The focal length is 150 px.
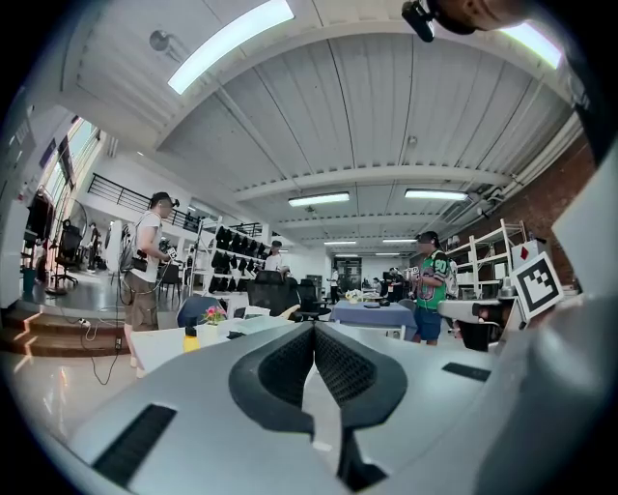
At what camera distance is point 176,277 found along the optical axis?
248.3 centimetres

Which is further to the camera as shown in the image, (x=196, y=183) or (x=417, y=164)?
(x=196, y=183)

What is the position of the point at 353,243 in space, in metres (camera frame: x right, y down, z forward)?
(1.346, -0.211, 4.554)

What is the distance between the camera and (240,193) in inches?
117.98

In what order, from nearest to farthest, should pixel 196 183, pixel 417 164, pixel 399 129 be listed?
pixel 399 129 < pixel 417 164 < pixel 196 183

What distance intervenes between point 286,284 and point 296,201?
164.4cm

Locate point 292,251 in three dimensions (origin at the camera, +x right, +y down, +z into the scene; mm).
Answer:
(-739, 80, 5508)

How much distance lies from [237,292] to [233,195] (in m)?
2.169

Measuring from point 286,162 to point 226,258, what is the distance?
75.35 inches

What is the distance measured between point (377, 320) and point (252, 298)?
1413 mm

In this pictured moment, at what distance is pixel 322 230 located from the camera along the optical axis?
4.750 meters

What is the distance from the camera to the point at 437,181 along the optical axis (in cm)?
207.5

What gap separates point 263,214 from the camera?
13.393 feet

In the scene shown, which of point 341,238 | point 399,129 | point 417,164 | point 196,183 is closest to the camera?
point 399,129

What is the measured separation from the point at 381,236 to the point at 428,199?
200.0cm

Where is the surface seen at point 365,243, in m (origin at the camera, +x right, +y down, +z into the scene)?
(1.751, -0.215, 4.594)

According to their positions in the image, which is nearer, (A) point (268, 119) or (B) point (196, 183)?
(A) point (268, 119)

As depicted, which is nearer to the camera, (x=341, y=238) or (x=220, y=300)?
(x=220, y=300)

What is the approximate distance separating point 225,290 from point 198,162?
2350mm

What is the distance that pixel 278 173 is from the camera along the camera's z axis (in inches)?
97.03

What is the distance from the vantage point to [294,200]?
270.6 cm

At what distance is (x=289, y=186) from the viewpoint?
2569mm

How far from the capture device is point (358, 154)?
1.906 m
